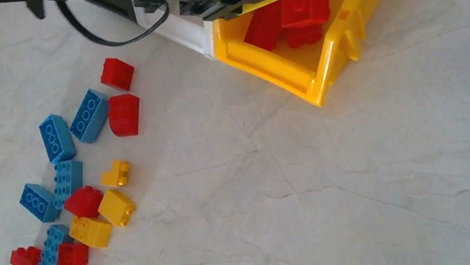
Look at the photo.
the on-screen vertical direction for getting the blue brick located at (x=90, y=116) to the yellow brick located at (x=116, y=207) is down
direction to move the yellow bin located at (x=303, y=70) to reach the blue brick located at (x=90, y=116), left or right: left
the depth move for the yellow brick located at (x=116, y=207) to reach the yellow bin located at (x=303, y=70), relative to the camera, is closer
